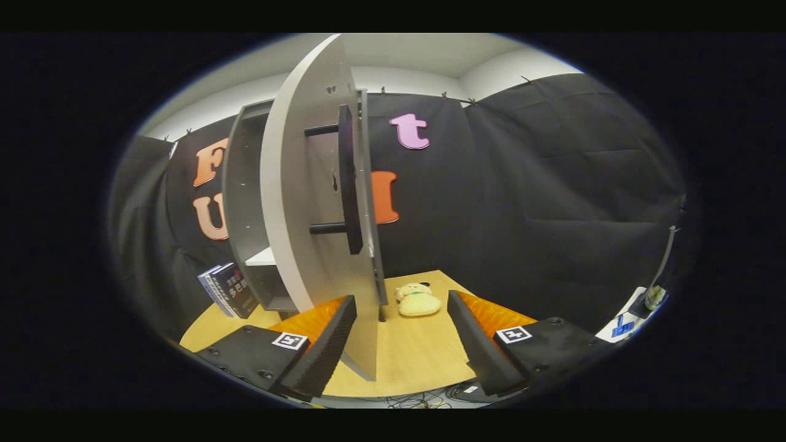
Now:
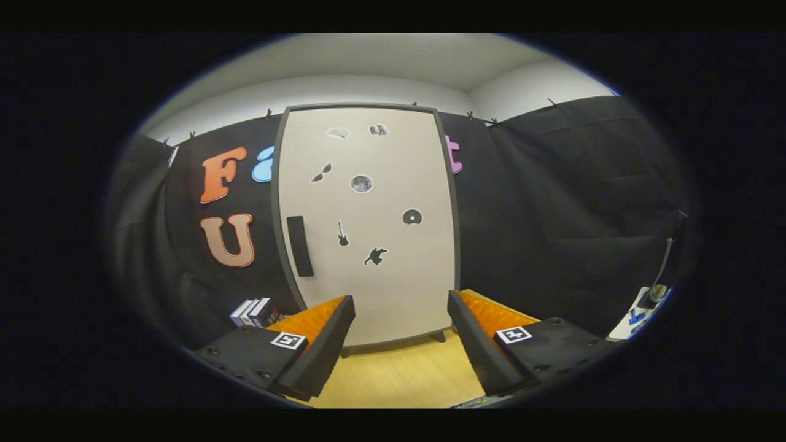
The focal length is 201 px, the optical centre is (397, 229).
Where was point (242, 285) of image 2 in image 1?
[225, 257]
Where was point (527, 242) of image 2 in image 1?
[502, 223]
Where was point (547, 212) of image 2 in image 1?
[523, 189]
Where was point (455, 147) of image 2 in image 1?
[422, 125]
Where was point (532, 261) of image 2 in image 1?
[506, 243]
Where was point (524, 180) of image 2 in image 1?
[500, 156]
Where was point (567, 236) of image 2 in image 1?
[546, 217]
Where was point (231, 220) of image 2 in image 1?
[216, 198]
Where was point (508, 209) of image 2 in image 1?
[484, 187]
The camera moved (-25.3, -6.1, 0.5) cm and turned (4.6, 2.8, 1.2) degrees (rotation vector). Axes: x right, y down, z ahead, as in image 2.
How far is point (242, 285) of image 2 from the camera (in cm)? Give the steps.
Match in image 1: (225, 257)
Lens distortion: too large to triangulate
Estimated depth ≈ 76.5 cm
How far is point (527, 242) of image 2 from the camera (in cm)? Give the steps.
Match in image 1: (502, 223)
Lens distortion: too large to triangulate
Estimated depth ≈ 102.7 cm
